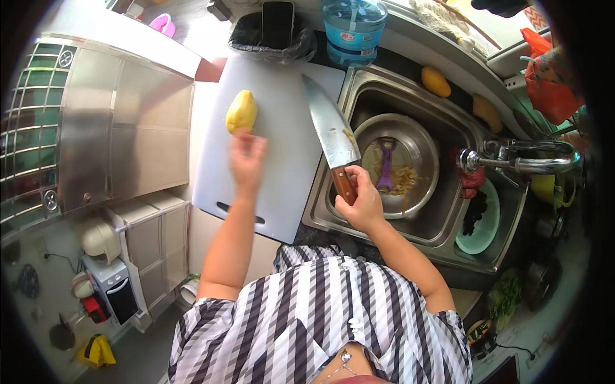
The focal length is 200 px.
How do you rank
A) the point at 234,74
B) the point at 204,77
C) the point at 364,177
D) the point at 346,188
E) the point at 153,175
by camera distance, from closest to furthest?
the point at 364,177 → the point at 346,188 → the point at 234,74 → the point at 153,175 → the point at 204,77

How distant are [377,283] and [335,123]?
319 mm

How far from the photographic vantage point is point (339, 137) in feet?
1.294

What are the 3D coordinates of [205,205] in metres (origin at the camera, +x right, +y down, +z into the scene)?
(-0.251, 0.032, 0.506)

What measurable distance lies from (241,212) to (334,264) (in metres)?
0.185

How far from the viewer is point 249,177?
1.136ft

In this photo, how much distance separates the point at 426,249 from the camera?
472 millimetres

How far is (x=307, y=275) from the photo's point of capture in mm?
245

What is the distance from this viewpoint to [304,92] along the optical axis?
41.1cm

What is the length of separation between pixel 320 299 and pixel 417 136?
58.8 cm

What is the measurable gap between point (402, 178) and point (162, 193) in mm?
1473

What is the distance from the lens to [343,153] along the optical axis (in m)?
0.390

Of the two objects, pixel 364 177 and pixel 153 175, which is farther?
pixel 153 175

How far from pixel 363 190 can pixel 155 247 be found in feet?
4.641

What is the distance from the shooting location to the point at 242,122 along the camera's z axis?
1.286 ft

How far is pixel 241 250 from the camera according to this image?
34.0 centimetres

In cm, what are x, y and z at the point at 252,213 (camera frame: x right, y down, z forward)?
(-8.2, 3.7, 36.8)

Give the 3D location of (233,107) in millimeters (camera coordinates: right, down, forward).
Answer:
(-140, -192, 392)

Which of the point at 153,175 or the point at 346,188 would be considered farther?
the point at 153,175

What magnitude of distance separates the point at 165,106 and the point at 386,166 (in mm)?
1432

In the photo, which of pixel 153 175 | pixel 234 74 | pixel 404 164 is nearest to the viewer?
pixel 234 74

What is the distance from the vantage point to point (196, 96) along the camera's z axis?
1.298 metres
